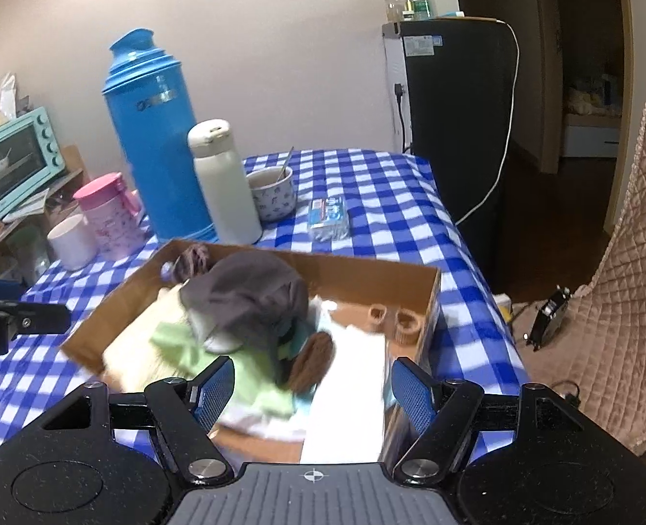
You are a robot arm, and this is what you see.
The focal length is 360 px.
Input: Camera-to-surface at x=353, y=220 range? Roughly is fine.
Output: 54 centimetres
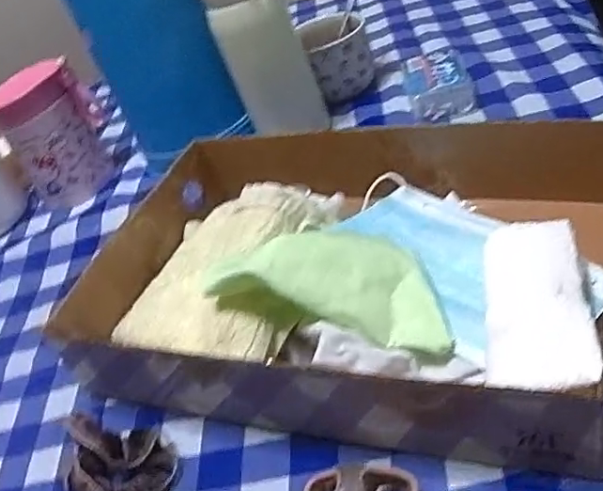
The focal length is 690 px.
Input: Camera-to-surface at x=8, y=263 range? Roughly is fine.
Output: 65 centimetres
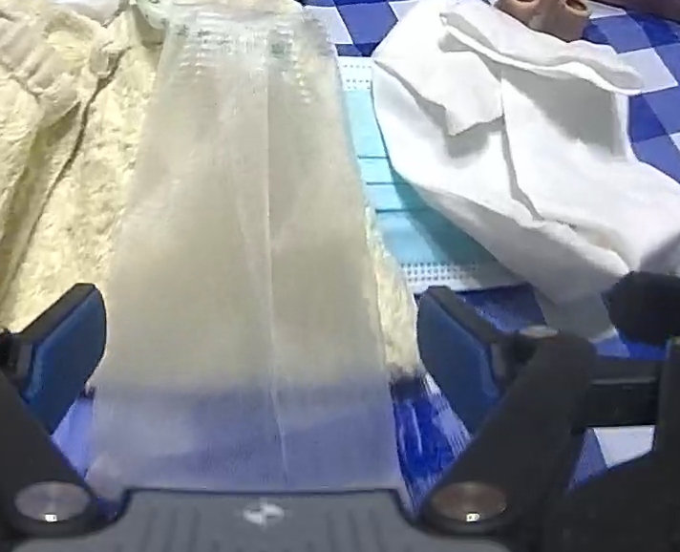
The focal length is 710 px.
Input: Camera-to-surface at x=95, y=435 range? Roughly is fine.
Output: 20 centimetres
